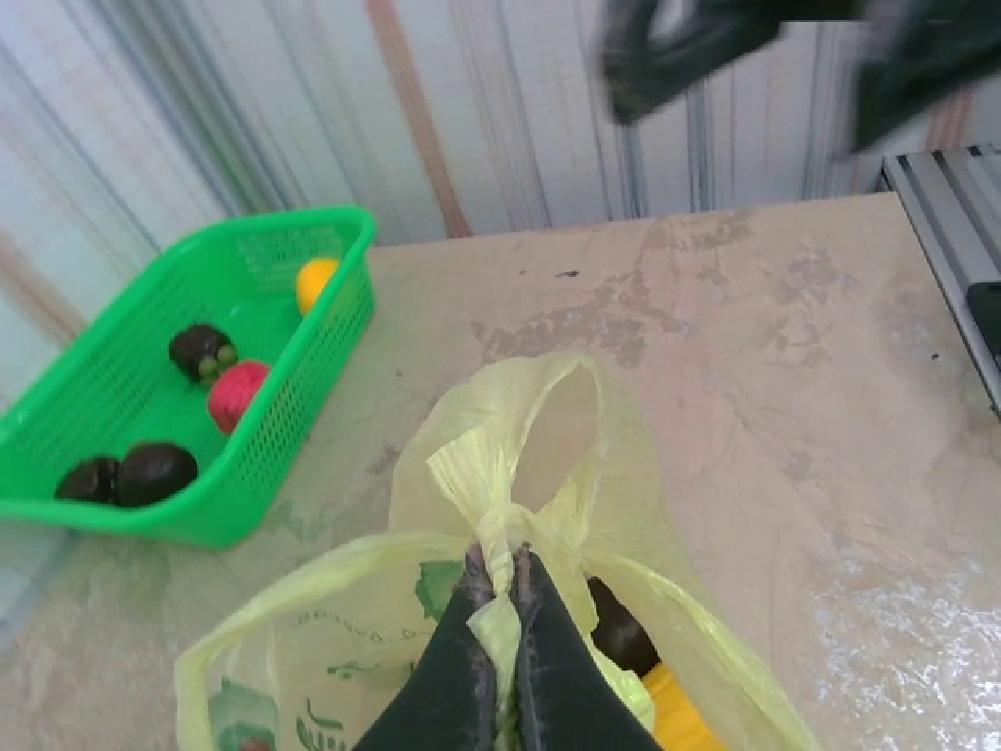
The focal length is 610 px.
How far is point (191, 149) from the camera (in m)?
0.721
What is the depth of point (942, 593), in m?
0.328
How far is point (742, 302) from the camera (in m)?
0.522
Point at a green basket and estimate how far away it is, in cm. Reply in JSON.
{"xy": [113, 395], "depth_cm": 58.8}
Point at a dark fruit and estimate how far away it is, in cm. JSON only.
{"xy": [91, 481], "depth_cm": 49.5}
